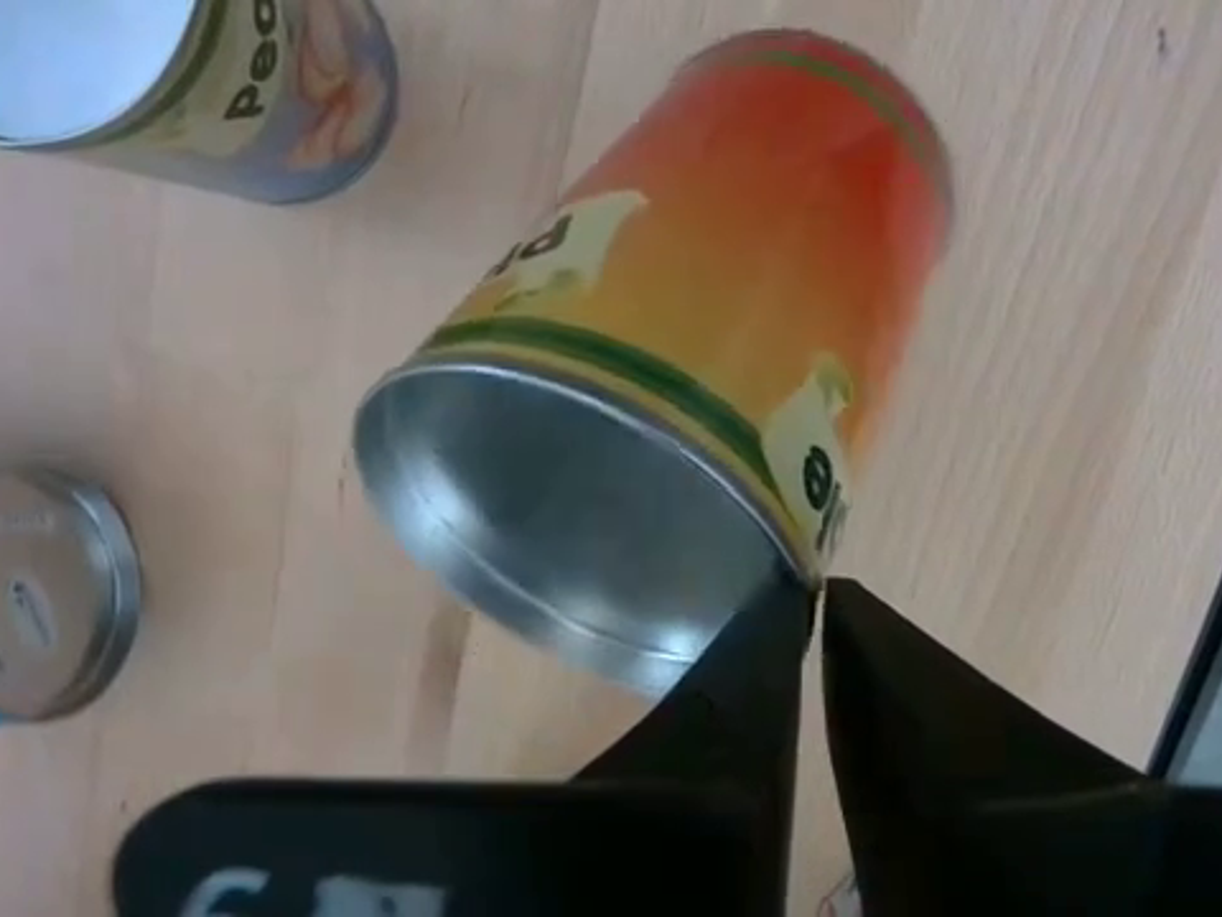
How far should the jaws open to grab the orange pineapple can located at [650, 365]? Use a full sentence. The span of the orange pineapple can located at [650, 365] from edge to edge is 5.5 cm.
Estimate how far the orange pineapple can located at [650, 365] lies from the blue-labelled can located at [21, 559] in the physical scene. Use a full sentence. The segment joining the blue-labelled can located at [21, 559] and the orange pineapple can located at [650, 365] has a length of 21.3 cm.
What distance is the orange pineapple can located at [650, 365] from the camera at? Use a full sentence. The estimated depth of the orange pineapple can located at [650, 365] from the camera is 9.1 cm.
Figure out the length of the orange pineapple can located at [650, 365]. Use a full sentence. Taking its longest dimension, the orange pineapple can located at [650, 365] measures about 11.5 cm.
